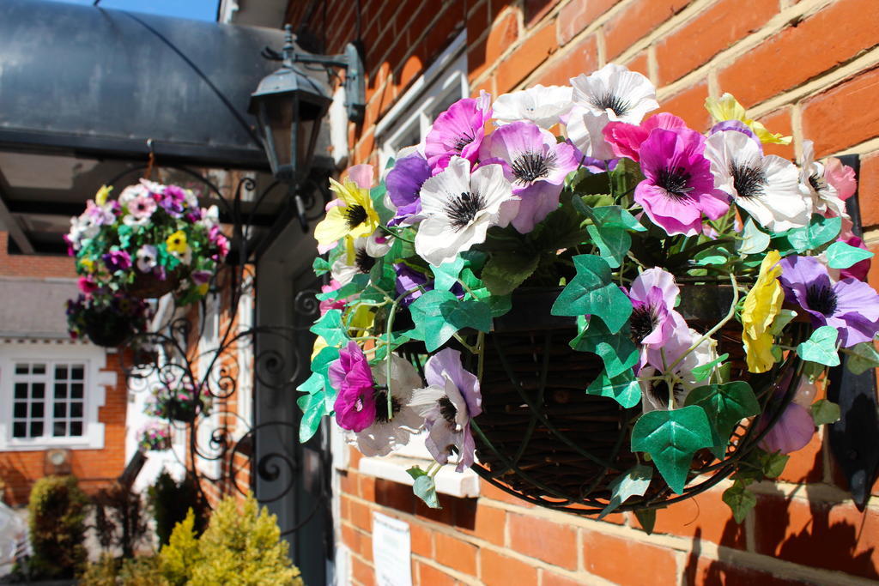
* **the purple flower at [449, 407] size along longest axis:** 0.097m
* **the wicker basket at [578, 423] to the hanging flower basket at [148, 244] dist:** 1.839m
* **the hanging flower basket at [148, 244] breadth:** 0.378m
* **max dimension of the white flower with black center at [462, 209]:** 0.090m
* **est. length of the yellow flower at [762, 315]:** 0.088m
